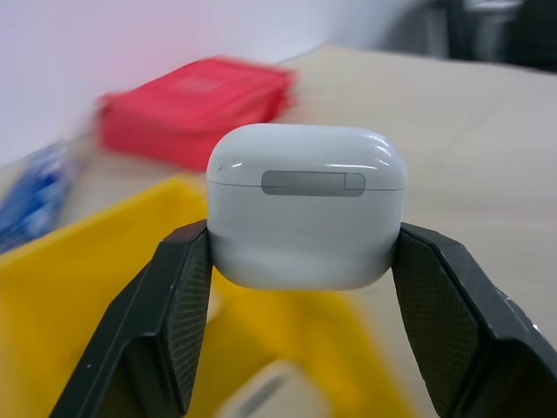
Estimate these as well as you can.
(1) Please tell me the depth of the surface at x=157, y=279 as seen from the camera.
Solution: 6.7cm
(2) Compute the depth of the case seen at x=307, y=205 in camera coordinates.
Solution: 8.4cm
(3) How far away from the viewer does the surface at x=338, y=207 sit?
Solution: 8.3cm
